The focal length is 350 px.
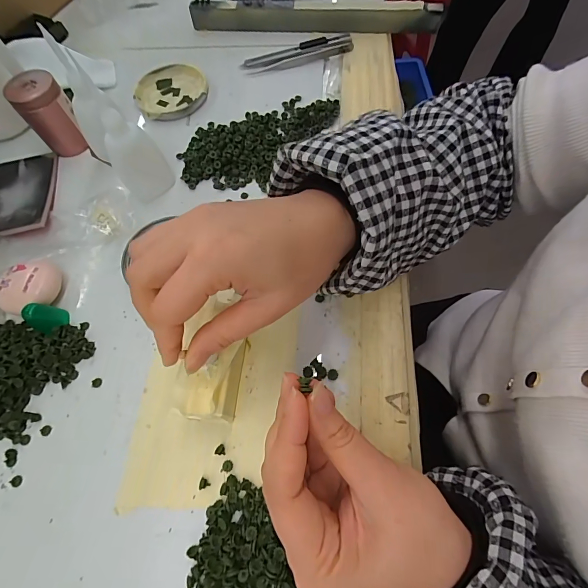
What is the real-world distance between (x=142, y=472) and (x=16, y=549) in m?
0.086

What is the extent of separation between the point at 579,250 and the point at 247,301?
0.211 m

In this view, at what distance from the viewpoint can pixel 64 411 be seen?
26.3 centimetres

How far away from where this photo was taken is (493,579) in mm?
152

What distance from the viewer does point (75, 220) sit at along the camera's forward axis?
32.5 cm

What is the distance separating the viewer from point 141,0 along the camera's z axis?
477 mm

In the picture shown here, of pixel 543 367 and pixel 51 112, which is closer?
pixel 543 367

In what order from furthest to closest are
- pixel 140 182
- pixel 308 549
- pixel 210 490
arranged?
pixel 140 182 → pixel 210 490 → pixel 308 549

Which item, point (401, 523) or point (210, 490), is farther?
point (210, 490)

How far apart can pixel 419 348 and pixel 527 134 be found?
0.238 meters

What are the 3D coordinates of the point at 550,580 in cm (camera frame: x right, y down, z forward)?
(14.5, 16.2, 19.3)

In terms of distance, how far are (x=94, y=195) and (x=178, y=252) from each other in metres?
0.224

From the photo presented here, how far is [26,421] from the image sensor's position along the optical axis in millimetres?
258

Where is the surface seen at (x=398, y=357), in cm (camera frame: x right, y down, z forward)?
(7.9, 4.7, 26.0)

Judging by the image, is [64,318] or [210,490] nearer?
[210,490]

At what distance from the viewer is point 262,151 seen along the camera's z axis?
342 mm

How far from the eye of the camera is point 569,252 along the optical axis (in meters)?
0.226

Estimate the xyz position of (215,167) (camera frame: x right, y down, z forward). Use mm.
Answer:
(-76, -122, 342)

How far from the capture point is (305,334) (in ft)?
0.899

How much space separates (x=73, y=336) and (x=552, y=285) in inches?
13.91

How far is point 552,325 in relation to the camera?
0.709ft

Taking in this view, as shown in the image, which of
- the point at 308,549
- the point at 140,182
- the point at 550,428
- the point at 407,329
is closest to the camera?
the point at 308,549

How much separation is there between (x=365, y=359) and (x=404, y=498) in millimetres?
112
